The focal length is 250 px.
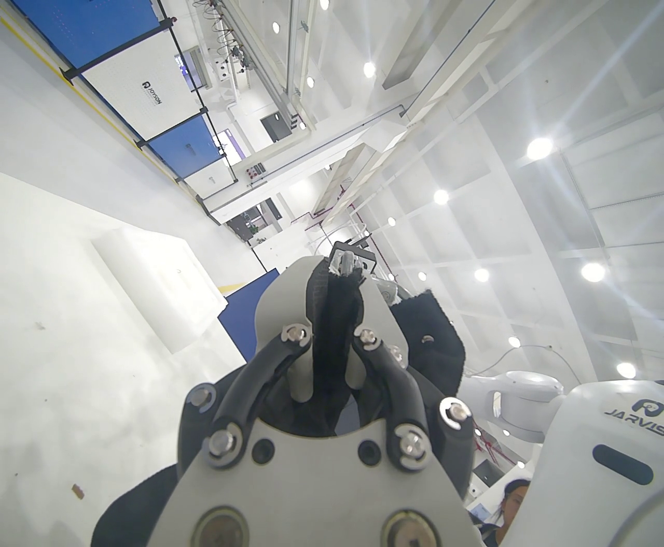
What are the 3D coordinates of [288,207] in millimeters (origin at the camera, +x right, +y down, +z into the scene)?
(-806, -1972, 6941)

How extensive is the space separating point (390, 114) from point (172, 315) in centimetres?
493.3

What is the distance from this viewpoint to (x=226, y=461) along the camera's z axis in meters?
0.055

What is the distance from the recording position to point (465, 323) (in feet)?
18.197

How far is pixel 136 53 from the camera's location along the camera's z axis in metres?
2.381

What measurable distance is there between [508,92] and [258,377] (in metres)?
4.027

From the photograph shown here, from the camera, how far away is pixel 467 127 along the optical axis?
3303 mm

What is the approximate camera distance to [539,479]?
317 mm

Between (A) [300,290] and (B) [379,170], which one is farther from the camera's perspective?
(B) [379,170]

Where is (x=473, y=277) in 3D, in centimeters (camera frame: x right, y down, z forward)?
(298.5, -1.8, 466.5)

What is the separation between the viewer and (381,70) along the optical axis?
3.636 meters

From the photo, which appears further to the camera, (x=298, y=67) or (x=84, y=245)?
(x=298, y=67)

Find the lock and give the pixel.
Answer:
(345, 260)

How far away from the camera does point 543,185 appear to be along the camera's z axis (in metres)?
2.849

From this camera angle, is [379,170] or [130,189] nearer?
[130,189]

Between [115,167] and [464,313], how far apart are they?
20.921 feet

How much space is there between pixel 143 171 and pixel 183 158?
124.9 centimetres

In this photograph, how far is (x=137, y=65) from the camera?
250.4 centimetres
